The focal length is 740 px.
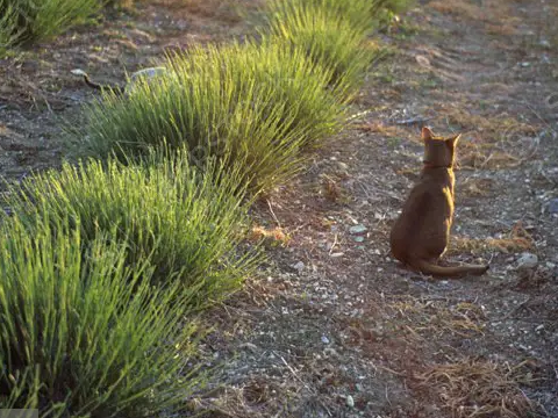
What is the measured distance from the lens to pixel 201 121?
347 cm

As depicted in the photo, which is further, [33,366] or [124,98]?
[124,98]

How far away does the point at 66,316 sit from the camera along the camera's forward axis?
1.96m

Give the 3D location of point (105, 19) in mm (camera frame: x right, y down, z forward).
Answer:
(-1550, -1700, 6636)

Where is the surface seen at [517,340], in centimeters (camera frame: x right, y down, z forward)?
(89, 49, 276)

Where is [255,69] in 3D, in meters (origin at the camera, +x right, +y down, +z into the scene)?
(-0.13, -0.77, 4.08)

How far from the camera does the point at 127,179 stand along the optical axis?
2726mm

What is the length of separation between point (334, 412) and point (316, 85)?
2368 mm

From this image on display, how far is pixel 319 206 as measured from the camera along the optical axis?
12.6 feet

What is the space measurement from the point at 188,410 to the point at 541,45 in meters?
5.91

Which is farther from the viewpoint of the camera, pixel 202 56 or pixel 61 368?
pixel 202 56

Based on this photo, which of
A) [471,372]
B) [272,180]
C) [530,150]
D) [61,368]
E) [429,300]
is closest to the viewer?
[61,368]

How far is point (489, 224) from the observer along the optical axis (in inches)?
146

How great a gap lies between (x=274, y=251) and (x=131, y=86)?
1210mm

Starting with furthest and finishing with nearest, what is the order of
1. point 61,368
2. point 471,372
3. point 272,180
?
point 272,180 → point 471,372 → point 61,368

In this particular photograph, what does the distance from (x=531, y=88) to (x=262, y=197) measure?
308 cm

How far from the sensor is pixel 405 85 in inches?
226

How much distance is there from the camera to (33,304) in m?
1.93

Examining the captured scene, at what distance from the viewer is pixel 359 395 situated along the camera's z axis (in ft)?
7.98

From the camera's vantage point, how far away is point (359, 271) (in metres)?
3.23

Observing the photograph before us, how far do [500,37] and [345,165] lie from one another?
3.86 meters

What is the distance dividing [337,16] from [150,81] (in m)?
2.40
